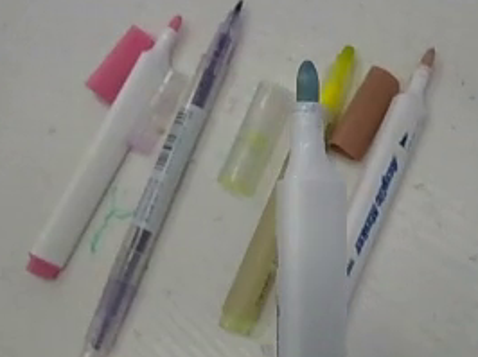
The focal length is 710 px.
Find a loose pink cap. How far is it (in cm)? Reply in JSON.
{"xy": [115, 65], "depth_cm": 26.9}
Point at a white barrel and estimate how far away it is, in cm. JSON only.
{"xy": [309, 226], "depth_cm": 12.1}
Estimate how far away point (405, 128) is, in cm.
22.6
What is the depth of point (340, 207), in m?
0.123
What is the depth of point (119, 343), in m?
0.249
